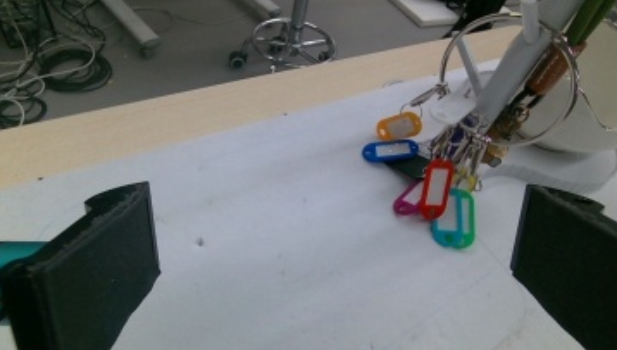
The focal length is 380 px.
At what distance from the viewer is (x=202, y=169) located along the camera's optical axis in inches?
11.33

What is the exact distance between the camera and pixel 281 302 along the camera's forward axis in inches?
9.22

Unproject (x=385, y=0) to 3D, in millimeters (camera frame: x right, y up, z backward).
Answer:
(420, 955, -2065)

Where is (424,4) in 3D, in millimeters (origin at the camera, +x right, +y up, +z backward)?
(629, 924, -2045)

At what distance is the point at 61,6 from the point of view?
1.444 metres

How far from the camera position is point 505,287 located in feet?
0.898

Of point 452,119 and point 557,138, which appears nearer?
point 452,119

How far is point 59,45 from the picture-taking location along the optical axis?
127.8 cm

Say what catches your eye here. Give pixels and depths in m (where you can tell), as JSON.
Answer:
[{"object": "large metal ring", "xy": [511, 81]}, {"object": "upright peg", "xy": [526, 52], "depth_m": 0.238}]

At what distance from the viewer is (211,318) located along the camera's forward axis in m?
0.220

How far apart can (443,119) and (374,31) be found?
170.7 cm

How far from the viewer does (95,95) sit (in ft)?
3.921

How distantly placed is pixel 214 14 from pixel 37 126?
4.937 feet

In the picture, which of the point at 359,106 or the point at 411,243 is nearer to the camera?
the point at 411,243

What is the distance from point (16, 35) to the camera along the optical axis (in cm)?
123.2

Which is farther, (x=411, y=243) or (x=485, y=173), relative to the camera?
(x=485, y=173)

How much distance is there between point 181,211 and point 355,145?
0.162 metres

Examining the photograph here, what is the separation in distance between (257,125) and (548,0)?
221mm
